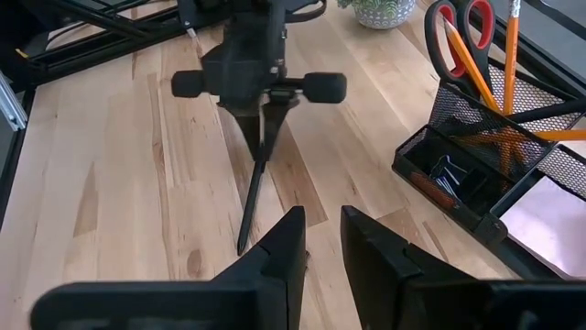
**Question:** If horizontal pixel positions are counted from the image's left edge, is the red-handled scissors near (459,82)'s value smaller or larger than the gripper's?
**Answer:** larger

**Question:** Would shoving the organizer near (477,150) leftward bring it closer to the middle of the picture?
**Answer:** yes

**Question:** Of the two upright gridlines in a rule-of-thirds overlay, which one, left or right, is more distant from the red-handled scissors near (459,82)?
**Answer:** left

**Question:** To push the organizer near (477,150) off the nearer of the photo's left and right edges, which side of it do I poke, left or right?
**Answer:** left

